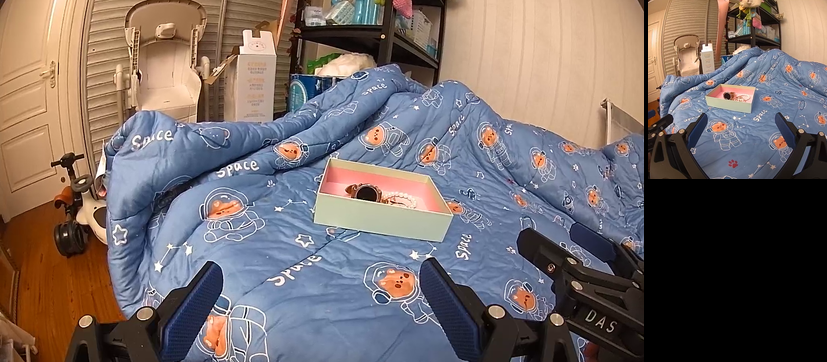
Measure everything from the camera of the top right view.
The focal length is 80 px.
**Is the pale green box at (727, 105) further back in the scene than the blue quilt at (782, 96)? Return a boolean.**
False

**Which has more distance from the camera: the point at (732, 129) or the watch at (727, 95)?**
The watch at (727, 95)

**What's the distance between the blue quilt at (782, 96) and the pale green box at (727, 105)?**
29.3 cm

**Work out how much farther the point at (711, 26) lies from the camera than the point at (766, 104) does.**
99.5 cm

